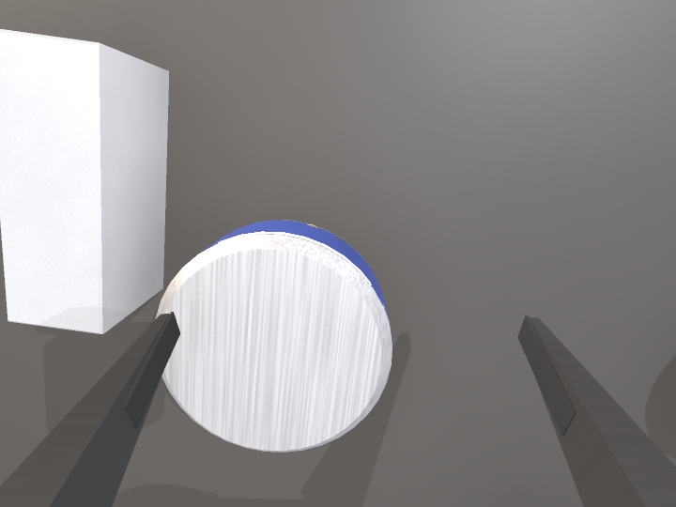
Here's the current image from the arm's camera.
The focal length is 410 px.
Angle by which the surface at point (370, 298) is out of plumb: 45°
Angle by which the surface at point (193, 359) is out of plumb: 90°
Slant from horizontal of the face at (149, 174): 90°
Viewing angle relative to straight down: 15°
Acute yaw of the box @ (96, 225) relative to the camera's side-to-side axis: 82°
